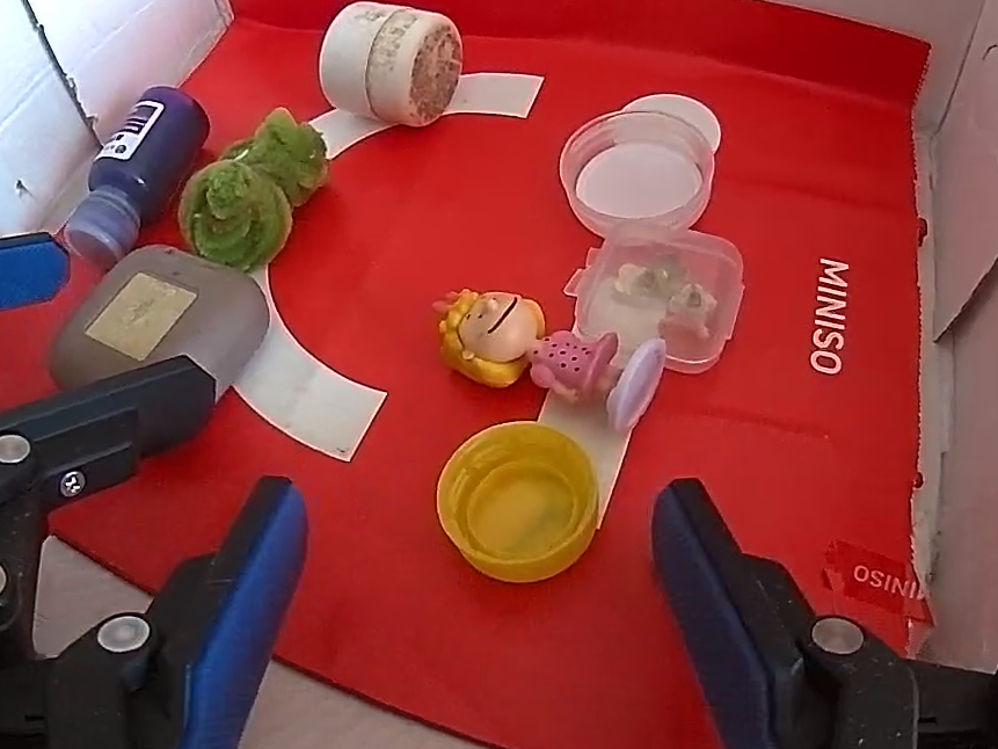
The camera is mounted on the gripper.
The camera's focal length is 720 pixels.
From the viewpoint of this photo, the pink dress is fourteen centimetres away.
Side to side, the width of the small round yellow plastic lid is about three centimetres.
